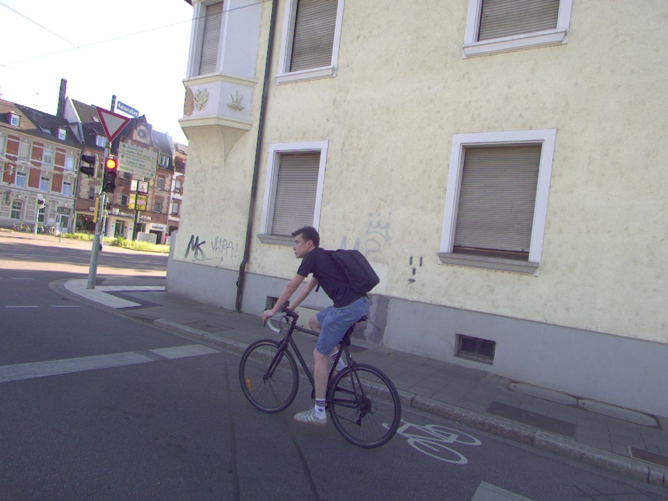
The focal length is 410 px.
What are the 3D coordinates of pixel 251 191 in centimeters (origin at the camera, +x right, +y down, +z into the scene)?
(-181, -125, 919)

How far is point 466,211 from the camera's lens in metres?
6.80

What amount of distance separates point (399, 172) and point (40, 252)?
62.3 feet

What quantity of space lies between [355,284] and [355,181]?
14.8 ft

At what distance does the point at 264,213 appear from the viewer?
352 inches

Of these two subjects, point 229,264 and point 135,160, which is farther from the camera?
point 135,160

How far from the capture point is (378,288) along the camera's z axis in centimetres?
347

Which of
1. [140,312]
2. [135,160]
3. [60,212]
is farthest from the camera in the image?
[60,212]

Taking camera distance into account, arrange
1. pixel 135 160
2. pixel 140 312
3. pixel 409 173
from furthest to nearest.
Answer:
pixel 135 160, pixel 140 312, pixel 409 173

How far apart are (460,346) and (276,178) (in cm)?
505

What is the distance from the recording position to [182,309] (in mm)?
8612

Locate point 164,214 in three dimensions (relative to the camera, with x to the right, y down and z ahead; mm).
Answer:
(-26998, -5541, 66390)

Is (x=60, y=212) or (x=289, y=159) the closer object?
(x=289, y=159)

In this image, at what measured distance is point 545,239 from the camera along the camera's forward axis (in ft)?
19.6

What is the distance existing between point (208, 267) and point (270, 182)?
2.50 metres

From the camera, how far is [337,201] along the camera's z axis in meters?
7.97

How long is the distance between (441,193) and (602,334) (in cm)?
305

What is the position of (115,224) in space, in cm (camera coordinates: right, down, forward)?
(-3110, -352, 5939)

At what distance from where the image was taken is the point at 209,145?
985 cm

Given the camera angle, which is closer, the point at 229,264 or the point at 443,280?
the point at 443,280

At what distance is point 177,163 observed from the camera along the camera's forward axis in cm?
6855

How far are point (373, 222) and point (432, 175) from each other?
1326mm

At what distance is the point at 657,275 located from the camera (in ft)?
17.3
